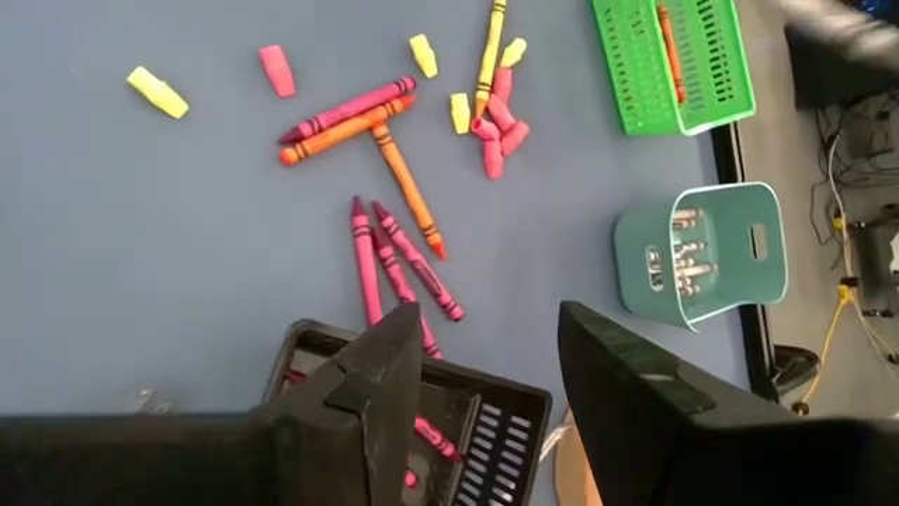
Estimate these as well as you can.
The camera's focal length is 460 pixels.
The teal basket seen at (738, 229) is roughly 10.7 cm across.
